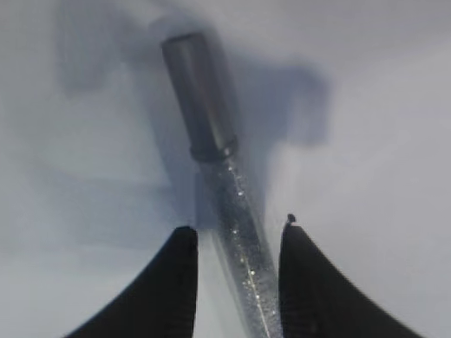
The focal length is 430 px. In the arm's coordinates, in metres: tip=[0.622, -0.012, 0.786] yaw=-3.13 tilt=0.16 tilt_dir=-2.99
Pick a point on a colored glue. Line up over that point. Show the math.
Colored glue: at (232, 211)
Spot straight below the gripper: (234, 237)
Offset right in the picture ≈ -0.001 m
Offset up in the picture ≈ 0.008 m
Picture right, in the arm's axes = (cos(yaw), sin(yaw)) = (cos(-3.13), sin(-3.13)) = (-1.000, -0.012)
Picture up, in the arm's axes = (-sin(yaw), cos(yaw)) = (0.012, -1.000)
Move = offset right × picture right + offset up × picture up = -0.001 × (-1.000, -0.012) + 0.008 × (0.012, -1.000) = (0.001, -0.008) m
New position = tip + move = (0.622, -0.012) + (0.001, -0.008) = (0.623, -0.020) m
Length of the move = √(0.001² + (-0.008)²) = 0.008 m
Lined up before moving (within 0.02 m)? 0.008 < 0.02, so yes
